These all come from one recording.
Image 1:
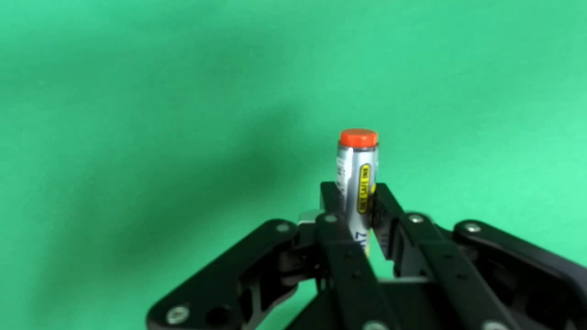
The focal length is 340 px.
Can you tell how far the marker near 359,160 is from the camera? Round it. 15 cm.
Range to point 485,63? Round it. 27 cm.
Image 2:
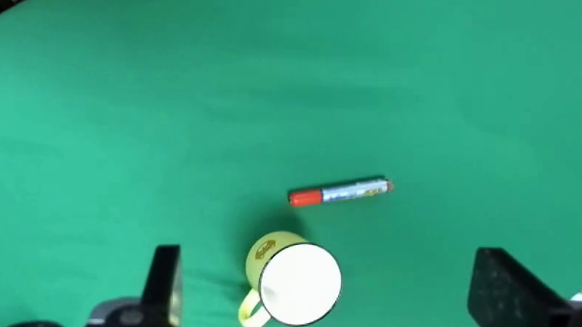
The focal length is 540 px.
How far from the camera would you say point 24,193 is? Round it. 56 cm.
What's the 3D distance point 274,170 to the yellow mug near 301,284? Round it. 14 cm.
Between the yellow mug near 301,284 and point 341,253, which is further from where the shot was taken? Point 341,253.
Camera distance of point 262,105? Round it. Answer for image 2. 63 cm.
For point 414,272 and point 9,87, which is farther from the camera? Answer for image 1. Point 9,87.
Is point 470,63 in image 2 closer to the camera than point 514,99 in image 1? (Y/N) N.
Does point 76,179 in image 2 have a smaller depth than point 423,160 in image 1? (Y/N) N.
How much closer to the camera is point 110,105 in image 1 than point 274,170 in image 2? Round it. 39 cm.
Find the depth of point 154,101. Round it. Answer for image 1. 25 cm.
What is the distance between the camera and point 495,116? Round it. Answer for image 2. 74 cm.
